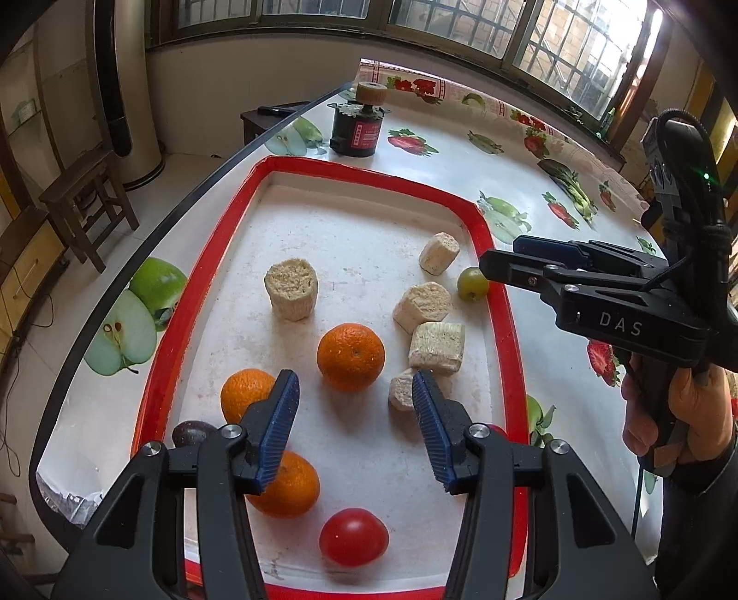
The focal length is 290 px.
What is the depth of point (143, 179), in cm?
130.6
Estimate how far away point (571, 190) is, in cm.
40.0
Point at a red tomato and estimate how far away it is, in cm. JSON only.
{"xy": [354, 538], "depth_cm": 9.4}
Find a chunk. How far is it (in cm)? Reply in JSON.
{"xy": [442, 249], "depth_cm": 20.2}
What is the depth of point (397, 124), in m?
0.402
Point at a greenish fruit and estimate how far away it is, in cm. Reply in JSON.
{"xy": [157, 282], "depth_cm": 16.0}
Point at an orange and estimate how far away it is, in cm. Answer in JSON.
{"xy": [349, 353], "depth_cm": 13.9}
